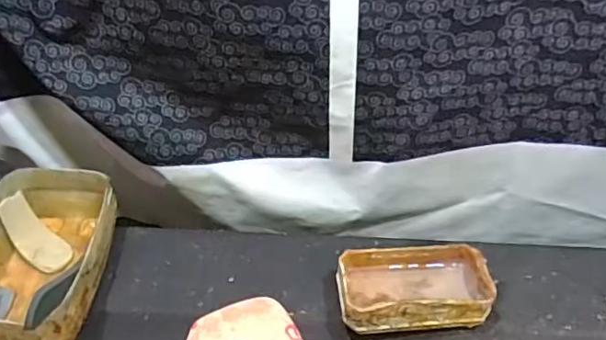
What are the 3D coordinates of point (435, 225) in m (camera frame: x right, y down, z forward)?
(0.187, 0.080, 0.842)

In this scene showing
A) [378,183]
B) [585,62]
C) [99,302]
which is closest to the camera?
[99,302]

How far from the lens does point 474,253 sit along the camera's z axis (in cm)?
52.4

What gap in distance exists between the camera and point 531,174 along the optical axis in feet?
2.590

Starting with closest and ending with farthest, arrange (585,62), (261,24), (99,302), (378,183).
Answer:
1. (99,302)
2. (261,24)
3. (585,62)
4. (378,183)

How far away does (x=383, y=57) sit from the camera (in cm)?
63.3

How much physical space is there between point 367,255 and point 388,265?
0.023 meters

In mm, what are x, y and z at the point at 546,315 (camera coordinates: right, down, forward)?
(212, 128, 521)

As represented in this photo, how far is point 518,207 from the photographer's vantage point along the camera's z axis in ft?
2.713

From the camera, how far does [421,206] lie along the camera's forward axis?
808mm

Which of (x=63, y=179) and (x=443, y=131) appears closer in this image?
(x=63, y=179)

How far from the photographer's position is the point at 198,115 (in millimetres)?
709

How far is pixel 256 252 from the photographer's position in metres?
0.563

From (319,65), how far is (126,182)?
38.2 cm

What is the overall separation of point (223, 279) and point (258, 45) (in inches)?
10.05

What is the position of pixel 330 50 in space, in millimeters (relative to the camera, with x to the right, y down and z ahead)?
(29, -129, 630)

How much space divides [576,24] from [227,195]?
0.447m

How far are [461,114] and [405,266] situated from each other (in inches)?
9.81

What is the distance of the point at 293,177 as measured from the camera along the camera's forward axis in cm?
75.1

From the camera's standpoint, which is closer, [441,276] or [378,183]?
[441,276]

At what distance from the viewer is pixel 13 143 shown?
2.498 ft

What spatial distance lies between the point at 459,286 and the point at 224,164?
1.099 ft

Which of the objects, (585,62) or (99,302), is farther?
(585,62)
